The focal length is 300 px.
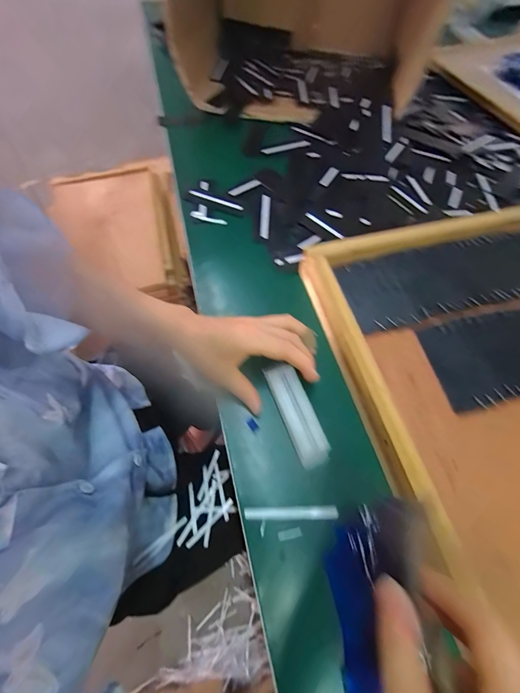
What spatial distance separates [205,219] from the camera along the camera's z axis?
16.74 inches

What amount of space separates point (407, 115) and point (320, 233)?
381 mm

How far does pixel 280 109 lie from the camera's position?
551mm

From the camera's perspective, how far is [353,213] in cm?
42.6

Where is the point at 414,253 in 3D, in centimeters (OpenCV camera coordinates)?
(18.3, -11.0, 36.1)

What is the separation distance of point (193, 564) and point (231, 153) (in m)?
0.645

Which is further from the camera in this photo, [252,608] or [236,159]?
[252,608]

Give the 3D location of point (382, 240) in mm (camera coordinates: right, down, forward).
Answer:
(143, -125, 357)

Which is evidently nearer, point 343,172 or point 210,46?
point 343,172

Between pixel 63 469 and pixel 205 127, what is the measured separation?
1.845ft

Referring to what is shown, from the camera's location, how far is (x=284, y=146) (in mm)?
503

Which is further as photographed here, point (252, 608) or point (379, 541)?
point (252, 608)

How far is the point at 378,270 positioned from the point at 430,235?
84mm

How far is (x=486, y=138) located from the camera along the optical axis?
532 millimetres

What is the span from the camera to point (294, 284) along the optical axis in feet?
1.311

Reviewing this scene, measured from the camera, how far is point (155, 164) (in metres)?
1.053

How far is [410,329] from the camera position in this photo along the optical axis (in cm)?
31.9

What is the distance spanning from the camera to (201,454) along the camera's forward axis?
1.501 ft

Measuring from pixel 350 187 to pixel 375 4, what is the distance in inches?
20.84

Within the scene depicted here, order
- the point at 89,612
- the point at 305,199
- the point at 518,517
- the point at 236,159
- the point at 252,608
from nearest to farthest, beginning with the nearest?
the point at 89,612, the point at 518,517, the point at 305,199, the point at 236,159, the point at 252,608

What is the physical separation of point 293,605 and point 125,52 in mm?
1554

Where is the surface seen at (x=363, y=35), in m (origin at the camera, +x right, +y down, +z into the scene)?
(0.237, -0.710, 0.695)

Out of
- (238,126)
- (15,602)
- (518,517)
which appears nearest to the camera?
(15,602)
